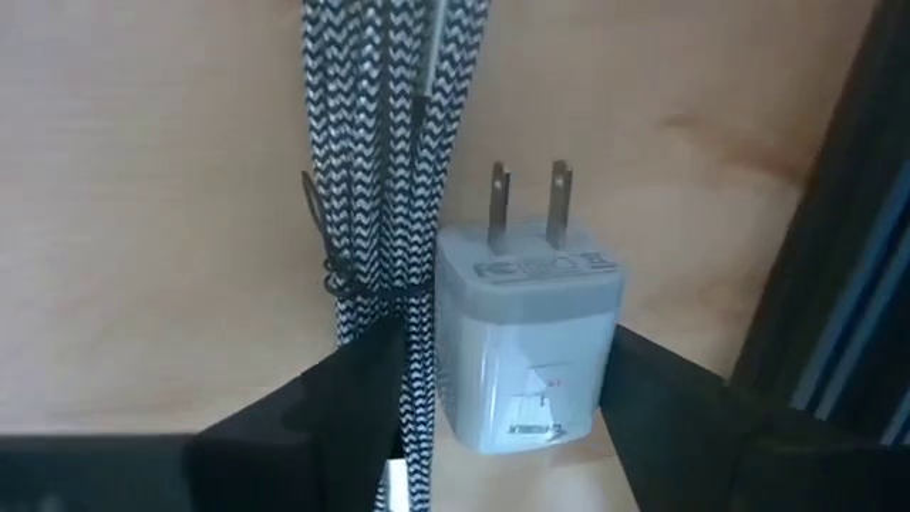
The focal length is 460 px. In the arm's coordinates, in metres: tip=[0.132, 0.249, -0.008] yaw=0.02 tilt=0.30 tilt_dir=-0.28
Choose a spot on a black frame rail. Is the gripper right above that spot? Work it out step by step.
Black frame rail: pixel (839, 256)
Spot straight below the gripper: (495, 332)
Gap right in the image ≈ 0.094 m
Gap up in the image ≈ 0.011 m
Image right, in the arm's axes = (cos(yaw), sin(yaw)) = (cos(0.02), sin(0.02)) = (1.000, 0.020)
Image up, in the arm's axes = (-sin(yaw), cos(yaw)) = (-0.020, 1.000)
Move = gap right × image right + gap up × image up = 0.094 × (1.000, 0.020) + 0.011 × (-0.020, 1.000) = (0.094, 0.013) m
Target = tip + move = (0.132, 0.249) + (0.094, 0.013) = (0.226, 0.262) m
Distance to move = √(0.094² + 0.013²) = 0.095 m
Lined up (within 0.02 m)? 0.095 ≥ 0.02, so no
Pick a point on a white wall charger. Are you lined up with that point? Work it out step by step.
White wall charger: pixel (529, 342)
Spot straight below the gripper: (495, 332)
Gap right in the image ≈ -0.004 m
Gap up in the image ≈ 0.016 m, ignoring height (the point only appears below the landing spot because of the viewpoint)
Image right, in the arm's axes = (cos(yaw), sin(yaw)) = (cos(0.02), sin(0.02)) = (1.000, 0.020)
Image up, in the arm's axes = (-sin(yaw), cos(yaw)) = (-0.020, 1.000)
Move = gap right × image right + gap up × image up = -0.004 × (1.000, 0.020) + 0.016 × (-0.020, 1.000) = (-0.004, 0.016) m
Target = tip + move = (0.132, 0.249) + (-0.004, 0.016) = (0.128, 0.265) m
Distance to move = √((-0.004)² + 0.016²) = 0.016 m
Lined up (within 0.02 m)? 0.016 < 0.02, so yes
